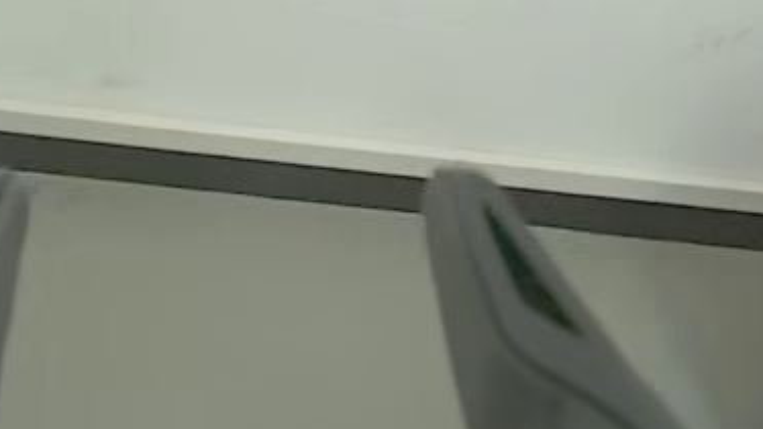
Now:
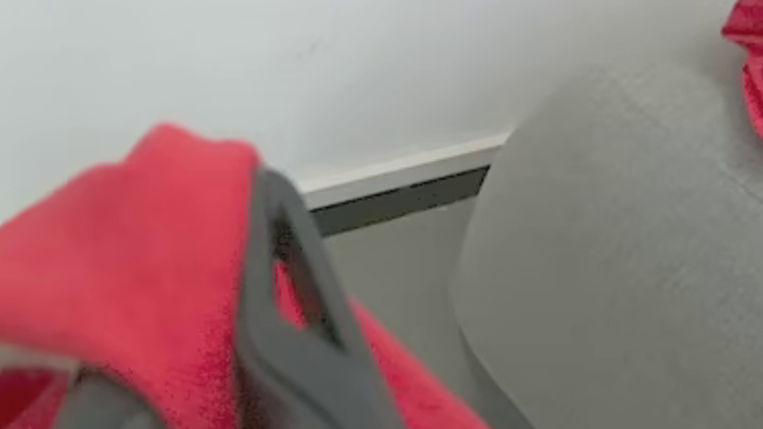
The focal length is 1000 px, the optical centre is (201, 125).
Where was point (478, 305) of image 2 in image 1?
out of view
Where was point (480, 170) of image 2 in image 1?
out of view
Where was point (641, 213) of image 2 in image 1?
out of view
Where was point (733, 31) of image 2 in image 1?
out of view
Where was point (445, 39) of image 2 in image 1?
out of view
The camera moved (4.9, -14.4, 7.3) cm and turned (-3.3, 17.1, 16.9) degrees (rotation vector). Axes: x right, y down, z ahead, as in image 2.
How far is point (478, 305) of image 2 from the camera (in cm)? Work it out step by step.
Same point in image 1: out of view, so can't triangulate
Depth ≈ 67.7 cm
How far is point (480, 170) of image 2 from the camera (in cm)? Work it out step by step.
Same point in image 1: out of view, so can't triangulate
Depth ≈ 96.4 cm
